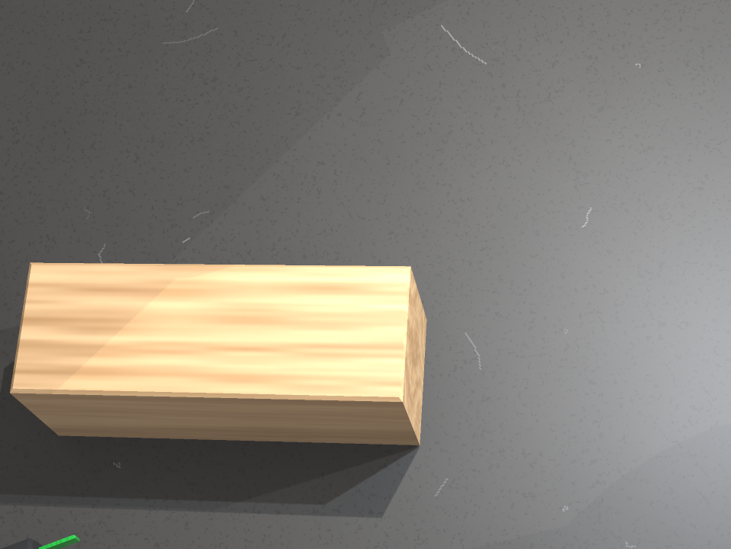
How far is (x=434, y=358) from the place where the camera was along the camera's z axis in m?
0.67

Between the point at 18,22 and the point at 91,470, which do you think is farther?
the point at 18,22

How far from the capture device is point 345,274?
62.0cm

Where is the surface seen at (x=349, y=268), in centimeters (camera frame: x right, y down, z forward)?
(-0.6, -0.3, 62.1)

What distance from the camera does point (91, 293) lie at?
632 mm

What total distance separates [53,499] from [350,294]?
16.1 cm

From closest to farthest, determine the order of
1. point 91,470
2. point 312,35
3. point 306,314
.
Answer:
point 306,314
point 91,470
point 312,35

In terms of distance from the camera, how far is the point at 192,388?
612 millimetres

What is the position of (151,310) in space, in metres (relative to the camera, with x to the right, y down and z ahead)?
(-0.084, 0.014, 0.626)

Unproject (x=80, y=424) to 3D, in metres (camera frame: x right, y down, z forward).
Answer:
(-0.118, 0.062, 0.659)

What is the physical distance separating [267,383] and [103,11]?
240mm

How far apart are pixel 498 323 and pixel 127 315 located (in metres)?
0.16

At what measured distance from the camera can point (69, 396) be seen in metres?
0.62

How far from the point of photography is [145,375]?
2.022 ft

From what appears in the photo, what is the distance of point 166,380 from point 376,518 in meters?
0.10

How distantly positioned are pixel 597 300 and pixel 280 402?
0.15 meters

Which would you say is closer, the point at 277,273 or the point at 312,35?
the point at 277,273

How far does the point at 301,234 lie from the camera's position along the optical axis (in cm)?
69.9

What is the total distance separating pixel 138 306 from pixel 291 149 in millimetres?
125

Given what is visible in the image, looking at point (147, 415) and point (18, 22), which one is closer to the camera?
point (147, 415)

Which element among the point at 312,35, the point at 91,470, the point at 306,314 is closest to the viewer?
the point at 306,314

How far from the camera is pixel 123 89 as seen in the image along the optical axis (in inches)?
29.11

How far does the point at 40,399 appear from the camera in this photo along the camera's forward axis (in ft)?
2.06
